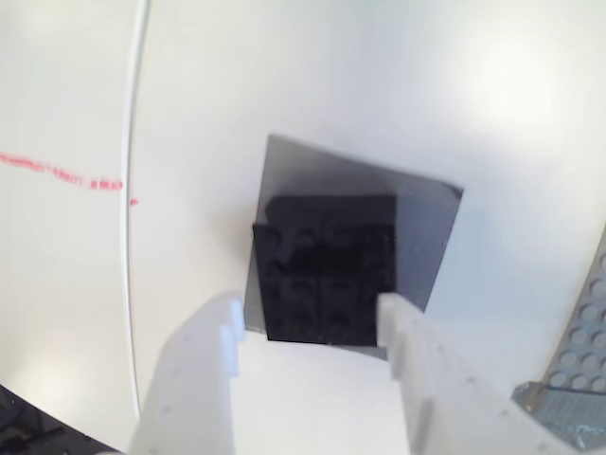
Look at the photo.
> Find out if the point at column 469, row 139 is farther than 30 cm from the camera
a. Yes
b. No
b
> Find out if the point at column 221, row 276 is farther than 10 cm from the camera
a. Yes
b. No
a
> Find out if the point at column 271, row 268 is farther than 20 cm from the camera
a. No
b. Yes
a
